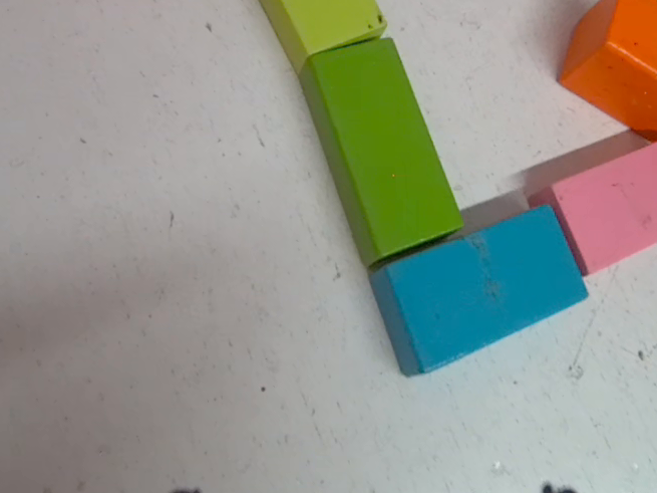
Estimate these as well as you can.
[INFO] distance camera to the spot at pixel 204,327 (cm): 18.6
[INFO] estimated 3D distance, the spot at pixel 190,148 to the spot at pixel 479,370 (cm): 10.4
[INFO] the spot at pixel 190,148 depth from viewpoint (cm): 19.5
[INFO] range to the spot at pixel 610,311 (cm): 21.9
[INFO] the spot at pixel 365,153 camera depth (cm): 19.4
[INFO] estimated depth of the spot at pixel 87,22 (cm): 19.6
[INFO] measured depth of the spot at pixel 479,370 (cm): 20.3
